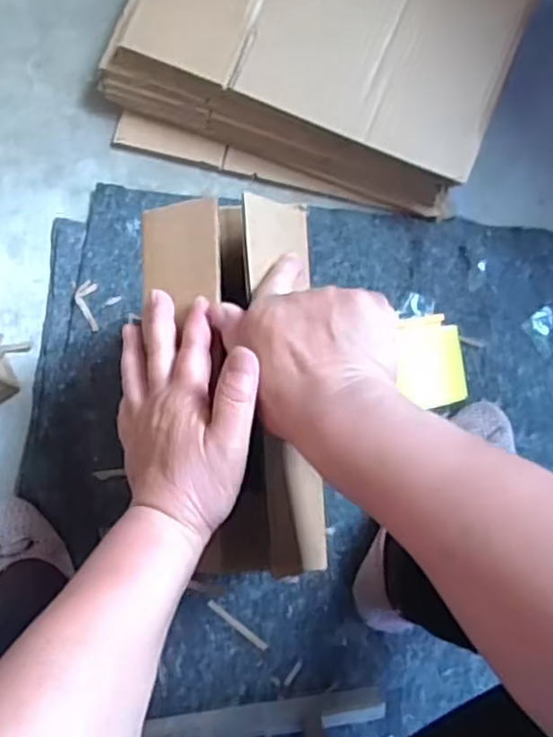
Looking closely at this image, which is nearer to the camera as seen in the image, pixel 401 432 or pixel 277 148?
pixel 401 432

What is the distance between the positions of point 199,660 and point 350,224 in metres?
0.482

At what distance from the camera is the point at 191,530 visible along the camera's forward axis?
1.259 ft

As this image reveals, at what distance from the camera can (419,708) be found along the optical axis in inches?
26.19

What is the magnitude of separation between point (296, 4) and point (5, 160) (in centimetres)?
35.7

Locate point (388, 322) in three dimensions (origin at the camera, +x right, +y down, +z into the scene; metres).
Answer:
(0.064, -0.026, 0.406)

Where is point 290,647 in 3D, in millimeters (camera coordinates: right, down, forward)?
(13, 274, 673)

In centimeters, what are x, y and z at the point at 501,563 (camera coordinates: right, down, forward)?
(8.8, 7.6, 27.6)

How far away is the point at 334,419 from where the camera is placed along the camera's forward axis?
34.4 centimetres

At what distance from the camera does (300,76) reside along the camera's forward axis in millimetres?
717

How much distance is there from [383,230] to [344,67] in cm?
17.1

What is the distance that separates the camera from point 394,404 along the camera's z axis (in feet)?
1.140

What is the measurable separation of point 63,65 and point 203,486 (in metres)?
0.602

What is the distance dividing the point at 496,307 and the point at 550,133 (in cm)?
22.8

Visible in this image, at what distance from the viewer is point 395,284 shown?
2.454 feet

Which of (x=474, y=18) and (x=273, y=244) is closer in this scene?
(x=273, y=244)

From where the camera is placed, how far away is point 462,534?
289mm

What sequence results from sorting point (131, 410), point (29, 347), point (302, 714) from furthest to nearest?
point (29, 347)
point (302, 714)
point (131, 410)

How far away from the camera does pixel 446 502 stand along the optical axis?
11.70 inches

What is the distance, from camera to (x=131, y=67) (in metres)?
0.724

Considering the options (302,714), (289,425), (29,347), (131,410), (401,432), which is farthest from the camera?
(29,347)

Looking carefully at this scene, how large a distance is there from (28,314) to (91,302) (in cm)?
7.5

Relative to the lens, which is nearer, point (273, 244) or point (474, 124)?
point (273, 244)
